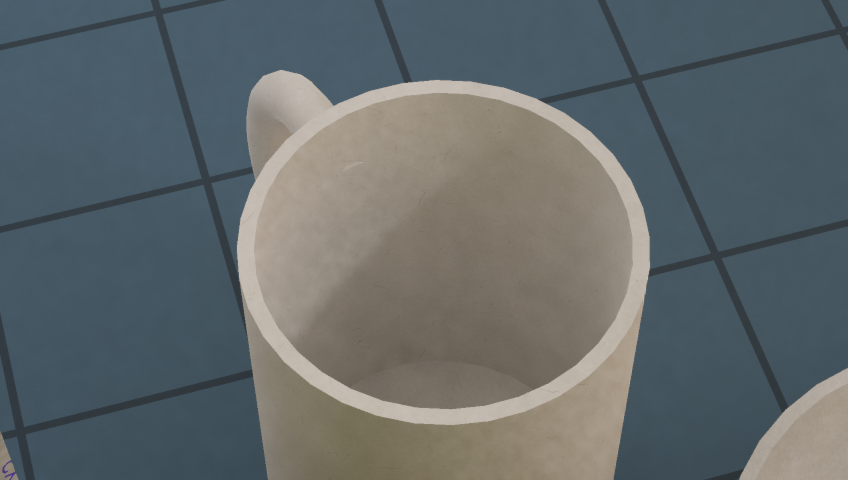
Give the depth of the mug at column 437, row 284 relative to the camera.
43.0 centimeters
the depth at the surface at column 279, row 212?
37.3 centimeters
What's the camera's distance to the surface at column 620, row 105?
50.2 centimeters
How far away from the viewer does the surface at column 628, row 278 sit?
36.2 centimeters
